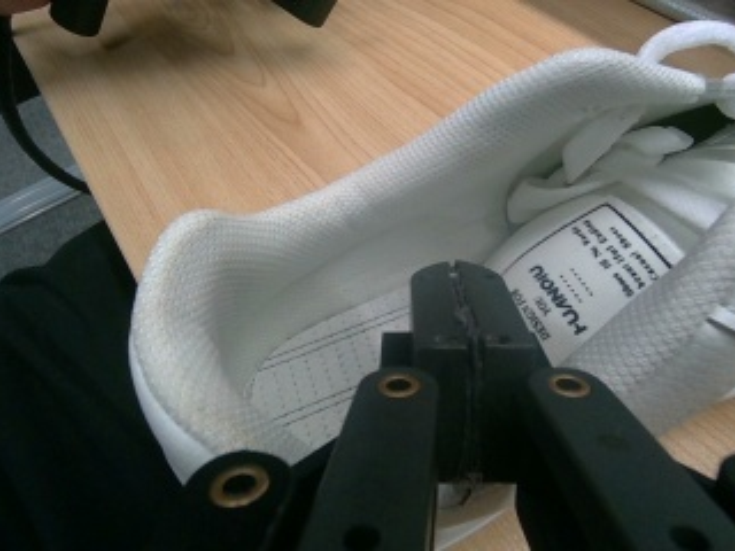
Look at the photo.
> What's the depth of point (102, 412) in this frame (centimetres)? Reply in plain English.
From the viewpoint of this photo, point (102, 412) is 26.3cm away.
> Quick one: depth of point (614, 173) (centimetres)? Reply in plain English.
In this image, the depth of point (614, 173) is roughly 13.9cm.
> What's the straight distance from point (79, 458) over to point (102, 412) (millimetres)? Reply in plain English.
The vector from point (79, 458) to point (102, 412) has a length of 23mm.
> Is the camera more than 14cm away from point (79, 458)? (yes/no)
Yes
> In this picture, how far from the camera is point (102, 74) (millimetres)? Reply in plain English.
Point (102, 74) appears at a camera distance of 299mm.
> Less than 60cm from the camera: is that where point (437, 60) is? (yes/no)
Yes
